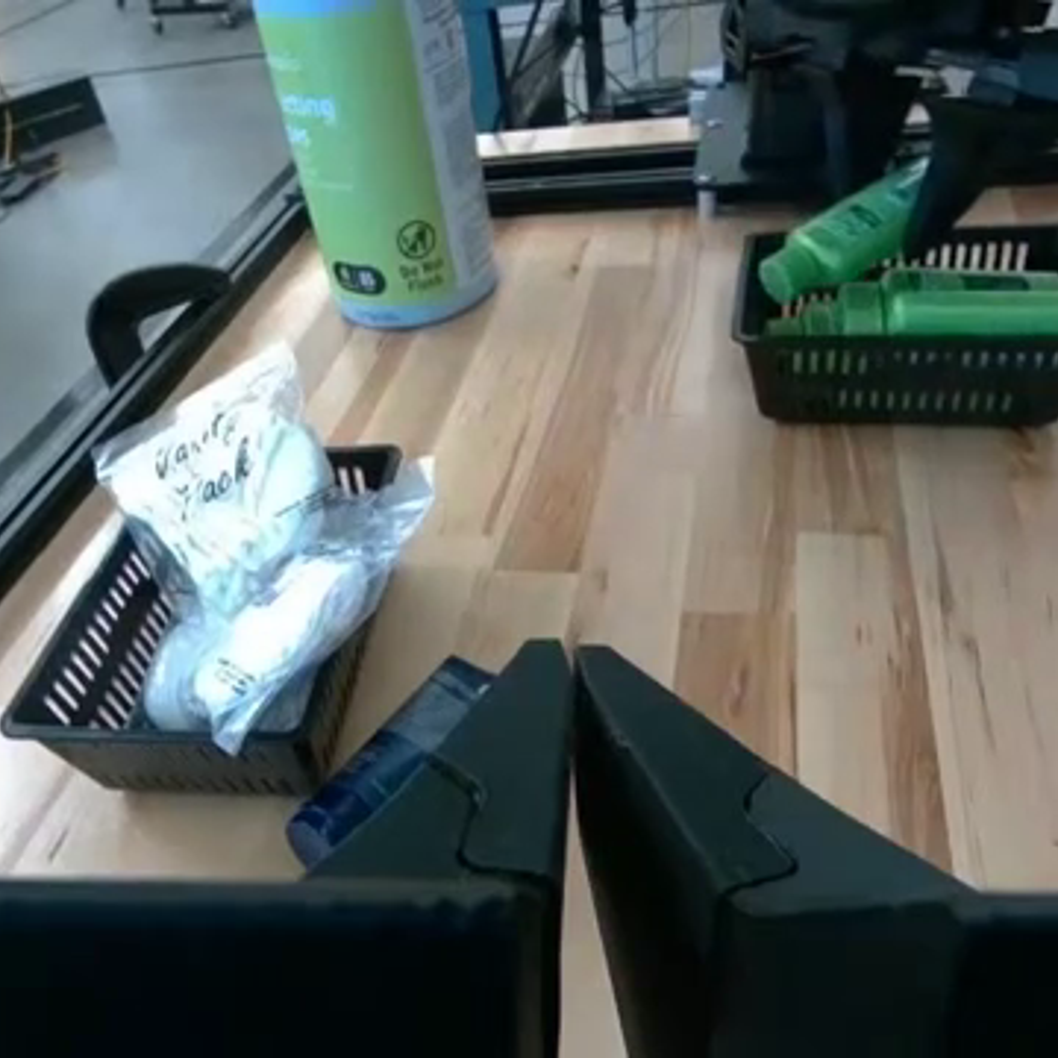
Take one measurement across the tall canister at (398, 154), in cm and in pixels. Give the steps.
Real size ≈ 10.6 cm
Endpoints: (296, 169), (474, 144)
Size in the image = sqrt((474 - 296)^2 + (169 - 144)^2) = 180 px
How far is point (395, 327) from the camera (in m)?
0.609
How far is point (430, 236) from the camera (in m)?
0.572
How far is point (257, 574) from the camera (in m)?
0.358
